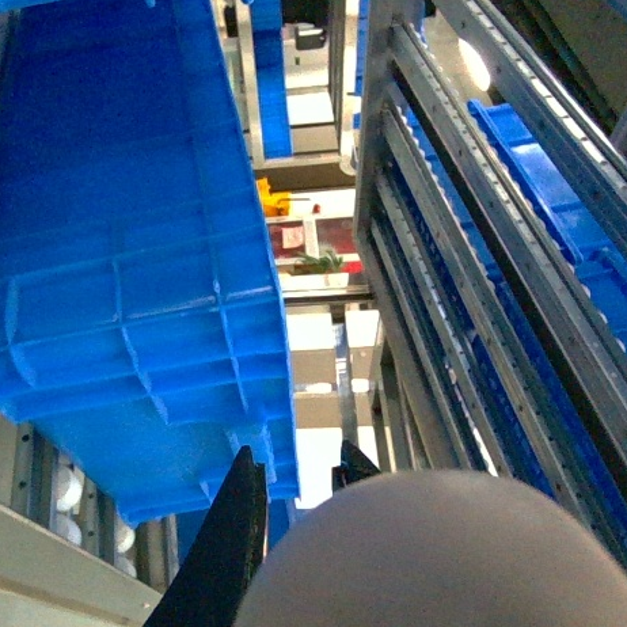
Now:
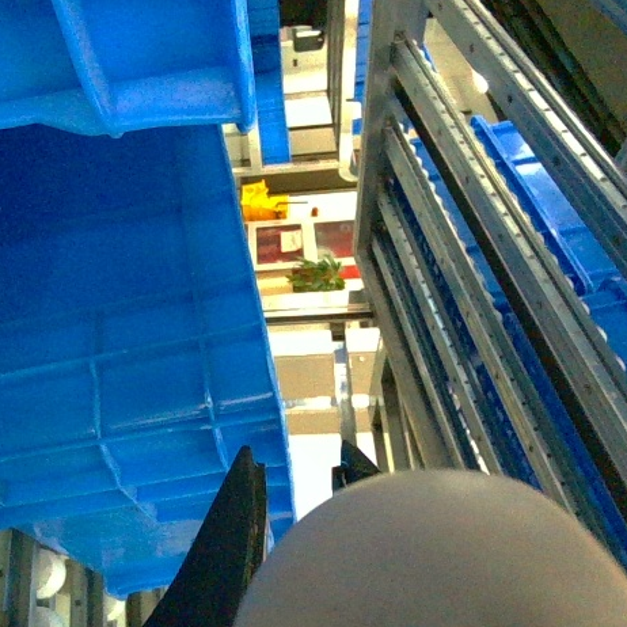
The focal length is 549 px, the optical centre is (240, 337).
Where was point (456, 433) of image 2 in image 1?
[452, 406]
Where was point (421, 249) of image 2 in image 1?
[418, 227]
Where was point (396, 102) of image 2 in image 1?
[394, 85]
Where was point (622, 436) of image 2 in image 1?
[601, 378]
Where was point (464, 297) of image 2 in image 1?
[459, 269]
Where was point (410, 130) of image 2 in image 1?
[408, 113]
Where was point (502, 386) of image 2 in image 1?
[494, 350]
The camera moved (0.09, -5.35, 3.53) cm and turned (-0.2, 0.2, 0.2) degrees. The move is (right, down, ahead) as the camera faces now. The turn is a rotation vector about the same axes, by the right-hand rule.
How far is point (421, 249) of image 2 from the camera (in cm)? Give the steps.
In image 1: (418, 227)
Lens distortion: small
Corrected for the turn = (418, 227) rotated by (0.2, -0.2, -0.2) degrees = (416, 225)
Shift in y = 225 - 249 = -24 px
Pixels from centre = 225 - 337 = -112 px
Depth = (focal length * move down - pixels from centre * move ahead) / shift = (549 * (-5.35) - (-112) * 3.53) / (-24) = (-2937.15 - (-395.36)) / (-24) = -2541.79 / (-24) = 105.9 cm
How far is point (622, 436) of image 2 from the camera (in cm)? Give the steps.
In image 1: (601, 378)
Lens distortion: small
Corrected for the turn = (601, 378) rotated by (0.2, -0.2, -0.2) degrees = (598, 375)
Shift in y = 375 - 436 = -61 px
Pixels from centre = 375 - 337 = 38 px
Depth = (focal length * move down - pixels from centre * move ahead) / shift = (549 * (-5.35) - 38 * 3.53) / (-61) = (-2937.15 - 134.14) / (-61) = -3071.29 / (-61) = 50.3 cm
